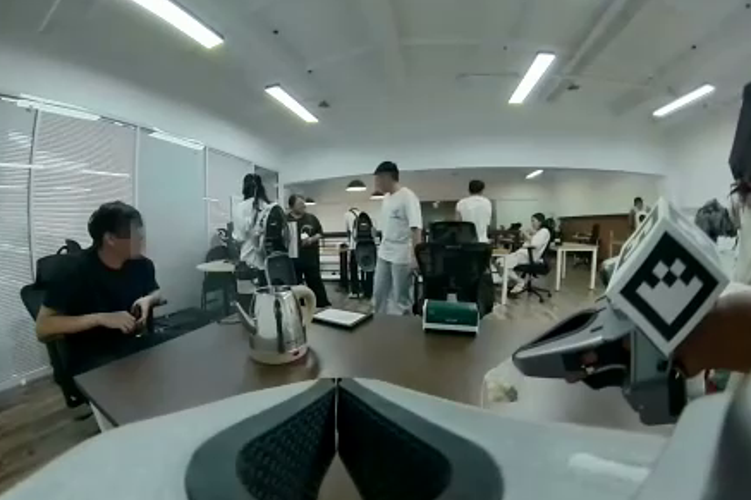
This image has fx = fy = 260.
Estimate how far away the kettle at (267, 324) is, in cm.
66.8
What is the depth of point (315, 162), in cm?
520.3
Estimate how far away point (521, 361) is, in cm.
20.6
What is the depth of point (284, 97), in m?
3.081
